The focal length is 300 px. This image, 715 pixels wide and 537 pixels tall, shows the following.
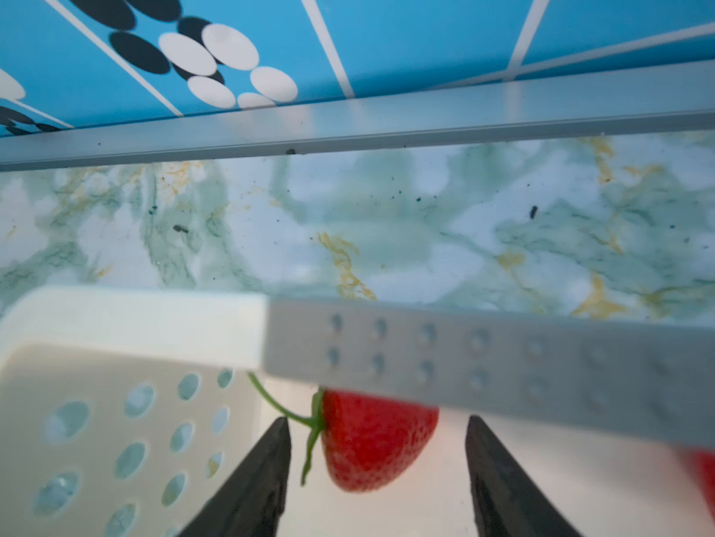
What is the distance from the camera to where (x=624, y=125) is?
4.26 inches

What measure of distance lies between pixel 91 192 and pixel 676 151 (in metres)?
0.280

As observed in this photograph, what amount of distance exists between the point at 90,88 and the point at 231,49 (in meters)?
0.106

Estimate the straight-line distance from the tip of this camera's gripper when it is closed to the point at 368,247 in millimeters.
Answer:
66

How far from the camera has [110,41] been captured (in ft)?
0.512

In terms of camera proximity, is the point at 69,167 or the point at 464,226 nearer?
the point at 464,226

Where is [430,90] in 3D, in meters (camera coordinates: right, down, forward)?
(0.035, -0.080, 0.141)

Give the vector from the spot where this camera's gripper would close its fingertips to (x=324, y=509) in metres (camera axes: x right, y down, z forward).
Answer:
(-0.017, 0.039, 0.024)

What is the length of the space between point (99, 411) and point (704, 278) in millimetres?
181

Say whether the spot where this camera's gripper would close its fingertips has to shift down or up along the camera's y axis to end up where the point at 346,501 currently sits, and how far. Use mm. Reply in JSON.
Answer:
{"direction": "down", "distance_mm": 35}

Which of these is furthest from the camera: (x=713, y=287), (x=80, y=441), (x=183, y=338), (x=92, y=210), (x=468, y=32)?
(x=92, y=210)

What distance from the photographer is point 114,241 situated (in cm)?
17.0

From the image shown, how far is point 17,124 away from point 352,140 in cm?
26.5

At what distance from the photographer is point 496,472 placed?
7.1cm

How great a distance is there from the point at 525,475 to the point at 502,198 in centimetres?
8.7

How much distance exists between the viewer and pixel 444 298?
11.8cm

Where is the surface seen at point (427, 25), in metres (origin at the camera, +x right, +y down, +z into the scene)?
(0.031, -0.099, 0.128)

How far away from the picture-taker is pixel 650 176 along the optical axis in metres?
0.103

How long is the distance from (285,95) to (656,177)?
0.575ft

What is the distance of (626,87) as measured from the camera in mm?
111

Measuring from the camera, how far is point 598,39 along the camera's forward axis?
0.121 m

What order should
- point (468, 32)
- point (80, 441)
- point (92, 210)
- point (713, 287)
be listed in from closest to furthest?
point (80, 441), point (713, 287), point (468, 32), point (92, 210)

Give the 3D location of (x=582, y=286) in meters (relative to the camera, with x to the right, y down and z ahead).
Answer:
(0.081, 0.006, 0.105)

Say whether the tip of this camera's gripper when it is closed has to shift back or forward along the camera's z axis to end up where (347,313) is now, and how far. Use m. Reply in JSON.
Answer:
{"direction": "back", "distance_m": 0.054}

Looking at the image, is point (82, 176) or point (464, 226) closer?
point (464, 226)

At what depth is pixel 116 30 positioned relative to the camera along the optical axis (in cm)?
15.0

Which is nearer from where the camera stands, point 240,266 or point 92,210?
point 240,266
